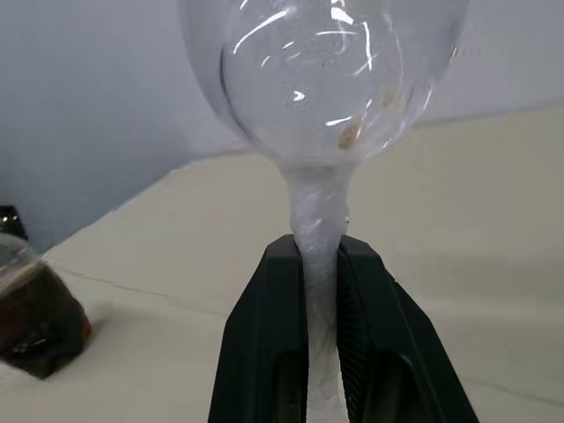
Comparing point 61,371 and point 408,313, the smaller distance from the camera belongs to point 408,313.
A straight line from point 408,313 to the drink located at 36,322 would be 12.8 inches long.
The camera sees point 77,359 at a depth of 11.7 inches.
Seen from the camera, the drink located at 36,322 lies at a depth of 11.3 inches.
